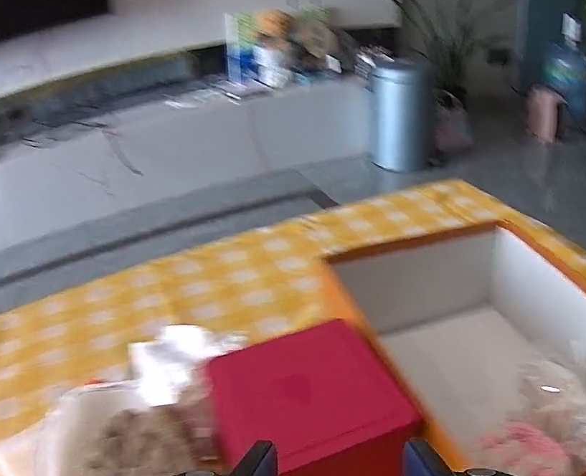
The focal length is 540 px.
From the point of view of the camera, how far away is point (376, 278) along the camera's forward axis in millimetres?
512

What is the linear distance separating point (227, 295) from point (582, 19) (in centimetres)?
275.6

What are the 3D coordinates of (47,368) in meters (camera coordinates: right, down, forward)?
(-0.277, 0.136, 0.544)

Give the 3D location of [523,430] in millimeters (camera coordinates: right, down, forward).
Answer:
(188, 153, 389)

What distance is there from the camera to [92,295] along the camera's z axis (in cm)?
66.0

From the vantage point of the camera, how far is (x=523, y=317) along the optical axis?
1.748 ft

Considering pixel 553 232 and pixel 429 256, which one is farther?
pixel 553 232

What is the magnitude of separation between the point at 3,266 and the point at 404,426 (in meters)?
1.668

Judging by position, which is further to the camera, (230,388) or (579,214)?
(579,214)

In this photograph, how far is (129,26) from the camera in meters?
1.796

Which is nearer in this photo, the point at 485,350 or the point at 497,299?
the point at 485,350

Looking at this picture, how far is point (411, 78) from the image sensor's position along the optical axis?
1.817 metres

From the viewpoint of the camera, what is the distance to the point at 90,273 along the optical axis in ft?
4.997

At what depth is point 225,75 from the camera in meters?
2.078

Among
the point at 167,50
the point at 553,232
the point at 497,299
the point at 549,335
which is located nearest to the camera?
the point at 549,335

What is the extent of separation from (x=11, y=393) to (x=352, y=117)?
1.743 metres

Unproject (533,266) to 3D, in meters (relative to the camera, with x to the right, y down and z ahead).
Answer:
(0.242, 0.023, 0.504)

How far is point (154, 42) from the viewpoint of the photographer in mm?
1863

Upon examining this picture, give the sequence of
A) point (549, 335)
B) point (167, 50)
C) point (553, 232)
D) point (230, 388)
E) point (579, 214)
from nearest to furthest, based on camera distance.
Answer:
point (230, 388)
point (549, 335)
point (553, 232)
point (579, 214)
point (167, 50)

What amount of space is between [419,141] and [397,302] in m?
1.510

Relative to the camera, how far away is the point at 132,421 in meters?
0.353

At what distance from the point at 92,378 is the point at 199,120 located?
1.410 metres

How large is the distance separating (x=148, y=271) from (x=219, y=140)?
123.9cm
